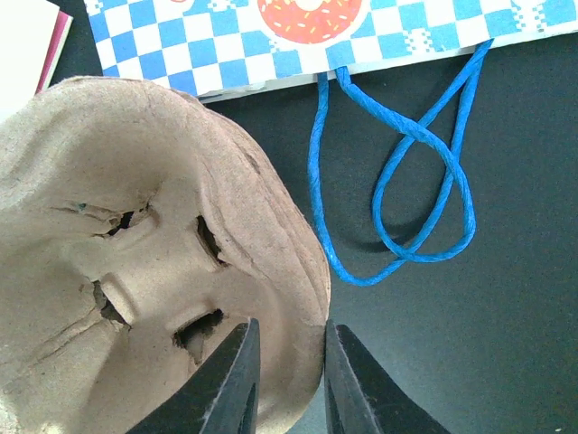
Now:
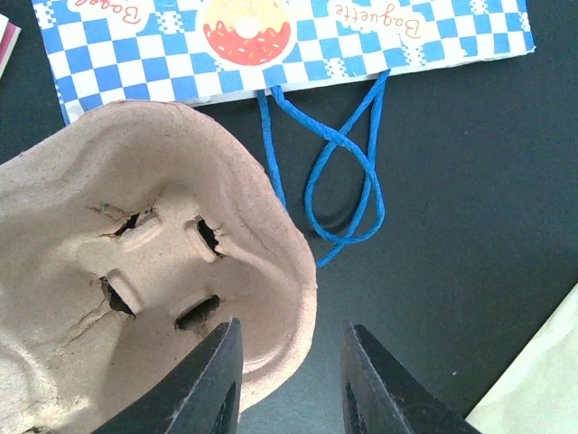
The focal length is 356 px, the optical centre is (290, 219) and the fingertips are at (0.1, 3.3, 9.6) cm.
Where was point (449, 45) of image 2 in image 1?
out of view
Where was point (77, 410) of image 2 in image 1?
out of view
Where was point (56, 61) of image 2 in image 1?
[103, 49]
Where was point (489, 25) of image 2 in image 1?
out of view
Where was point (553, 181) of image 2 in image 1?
out of view
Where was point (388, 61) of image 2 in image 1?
[491, 29]
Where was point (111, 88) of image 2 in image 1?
[155, 77]
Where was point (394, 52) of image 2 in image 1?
[500, 16]
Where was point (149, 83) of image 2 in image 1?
[195, 70]
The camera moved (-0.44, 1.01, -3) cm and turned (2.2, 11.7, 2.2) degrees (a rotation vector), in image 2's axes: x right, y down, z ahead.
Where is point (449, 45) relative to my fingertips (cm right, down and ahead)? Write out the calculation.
In image 1: out of view, so can't triangulate
Estimated depth: about 20.3 cm
Right of the camera: about 9.2 cm
Down from the camera: about -10.0 cm
From the fingertips = (right, down, depth) - fingertips = (9.2, -10.0, 20.3) - (0.1, 3.3, 9.6) = (9.1, -13.3, 10.7) cm
Between the fingers? no
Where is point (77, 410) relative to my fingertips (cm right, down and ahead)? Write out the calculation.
In image 1: out of view, so can't triangulate
Estimated depth: about 11.7 cm
Right of the camera: about -7.1 cm
Down from the camera: about 6.4 cm
From the fingertips = (right, down, depth) - fingertips = (-7.1, 6.4, 11.7) - (0.1, 3.3, 9.6) = (-7.2, 3.1, 2.1) cm
Between the fingers? no
